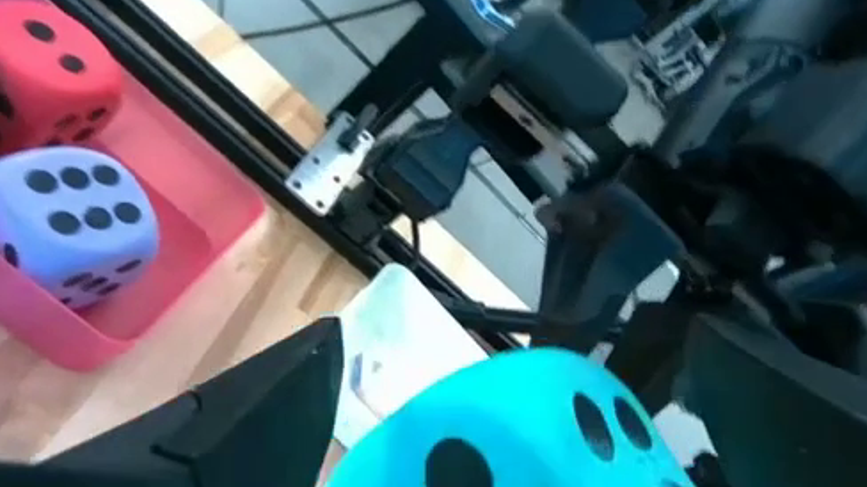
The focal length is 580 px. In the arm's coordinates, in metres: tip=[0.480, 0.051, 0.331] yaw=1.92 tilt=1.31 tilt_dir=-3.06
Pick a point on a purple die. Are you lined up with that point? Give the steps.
Purple die: pixel (54, 205)
Going straight down, the gripper lands: below the picture
Gap right in the picture ≈ -0.097 m
Gap up in the picture ≈ 0.191 m
Picture right, in the arm's axes = (cos(yaw), sin(yaw)) = (cos(1.92), sin(1.92)) = (-0.342, 0.940)
Picture up, in the arm's axes = (-sin(yaw), cos(yaw)) = (-0.940, -0.342)
Move = gap right · picture right + gap up · picture up = -0.097 · (-0.342, 0.940) + 0.191 · (-0.940, -0.342) = (-0.146, -0.157) m
New position = tip + move = (0.480, 0.051) + (-0.146, -0.157) = (0.334, -0.106) m
Distance to move = √((-0.146)² + (-0.157)²) = 0.214 m
Lined up (within 0.02 m)? 0.214 ≥ 0.02, so no
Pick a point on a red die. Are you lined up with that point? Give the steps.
Red die: pixel (54, 66)
Going straight down, the gripper lands: below the picture
Gap right in the picture ≈ -0.150 m
Gap up in the picture ≈ 0.290 m
Picture right, in the arm's axes = (cos(yaw), sin(yaw)) = (cos(1.92), sin(1.92)) = (-0.342, 0.940)
Picture up, in the arm's axes = (-sin(yaw), cos(yaw)) = (-0.940, -0.342)
Move = gap right · picture right + gap up · picture up = -0.150 · (-0.342, 0.940) + 0.290 · (-0.940, -0.342) = (-0.221, -0.240) m
New position = tip + move = (0.480, 0.051) + (-0.221, -0.240) = (0.259, -0.189) m
Distance to move = √((-0.221)² + (-0.240)²) = 0.326 m
Lined up (within 0.02 m)? 0.326 ≥ 0.02, so no
